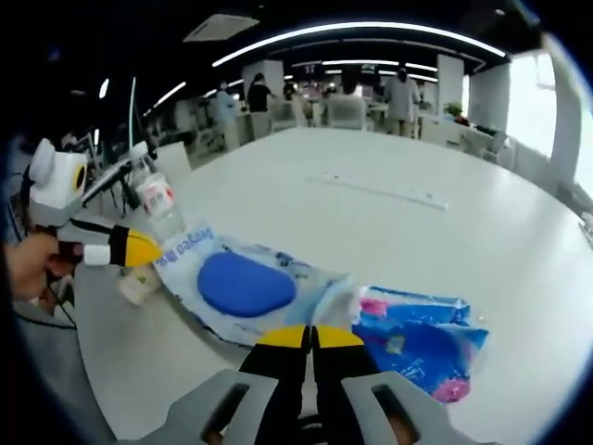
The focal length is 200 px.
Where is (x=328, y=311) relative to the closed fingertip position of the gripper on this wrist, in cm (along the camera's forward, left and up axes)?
(3.5, -0.9, -1.6)

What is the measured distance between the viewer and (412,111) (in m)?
1.914

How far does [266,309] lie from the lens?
0.172 m

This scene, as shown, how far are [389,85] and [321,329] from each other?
2.857 metres

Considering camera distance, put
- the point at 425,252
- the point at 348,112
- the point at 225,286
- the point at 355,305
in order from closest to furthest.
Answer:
the point at 355,305
the point at 225,286
the point at 425,252
the point at 348,112

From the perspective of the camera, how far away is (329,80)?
2.667 metres

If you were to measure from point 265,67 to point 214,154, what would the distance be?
7.410ft

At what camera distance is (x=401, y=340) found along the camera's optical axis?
131mm

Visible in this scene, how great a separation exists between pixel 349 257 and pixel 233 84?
5.070m

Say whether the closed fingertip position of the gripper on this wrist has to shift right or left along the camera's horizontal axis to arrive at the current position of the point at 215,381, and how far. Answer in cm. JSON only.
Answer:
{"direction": "left", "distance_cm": 4.4}

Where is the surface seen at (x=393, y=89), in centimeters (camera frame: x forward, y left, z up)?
(184.2, -112.8, 182.3)

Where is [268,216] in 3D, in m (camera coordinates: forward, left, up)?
(0.315, 0.061, 0.024)

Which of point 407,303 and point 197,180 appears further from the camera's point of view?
point 197,180

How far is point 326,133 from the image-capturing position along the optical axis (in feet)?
2.666

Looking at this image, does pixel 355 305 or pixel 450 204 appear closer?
pixel 355 305

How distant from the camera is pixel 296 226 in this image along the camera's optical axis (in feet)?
0.945

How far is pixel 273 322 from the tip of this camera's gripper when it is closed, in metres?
0.058

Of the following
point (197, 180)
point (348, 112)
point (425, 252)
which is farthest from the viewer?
point (348, 112)

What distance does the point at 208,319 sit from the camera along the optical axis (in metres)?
0.165

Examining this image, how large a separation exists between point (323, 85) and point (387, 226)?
11.470 ft

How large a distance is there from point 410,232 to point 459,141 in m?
3.197

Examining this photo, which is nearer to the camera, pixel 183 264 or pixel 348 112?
pixel 183 264

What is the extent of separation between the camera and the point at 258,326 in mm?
158

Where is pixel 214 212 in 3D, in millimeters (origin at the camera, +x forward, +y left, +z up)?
(345, 174, 35)

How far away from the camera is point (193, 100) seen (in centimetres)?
344.6

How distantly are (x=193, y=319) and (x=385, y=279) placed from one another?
21.9 centimetres

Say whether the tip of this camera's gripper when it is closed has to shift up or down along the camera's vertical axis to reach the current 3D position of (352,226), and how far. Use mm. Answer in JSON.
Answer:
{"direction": "up", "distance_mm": 62}
